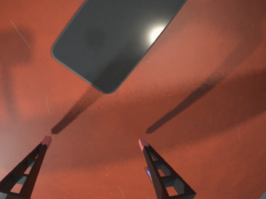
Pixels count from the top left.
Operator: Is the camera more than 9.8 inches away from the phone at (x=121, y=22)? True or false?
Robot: false
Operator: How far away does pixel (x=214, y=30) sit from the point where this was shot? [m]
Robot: It's about 0.167 meters away.
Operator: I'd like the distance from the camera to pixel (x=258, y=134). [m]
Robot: The camera is 0.268 meters from pixel (x=258, y=134).
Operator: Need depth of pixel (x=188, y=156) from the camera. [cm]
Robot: About 22.9 centimeters.
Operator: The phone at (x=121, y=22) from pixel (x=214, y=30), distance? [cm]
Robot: Approximately 11.5 centimeters.
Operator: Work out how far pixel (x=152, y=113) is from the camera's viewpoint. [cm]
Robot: Roughly 18.6 centimeters.
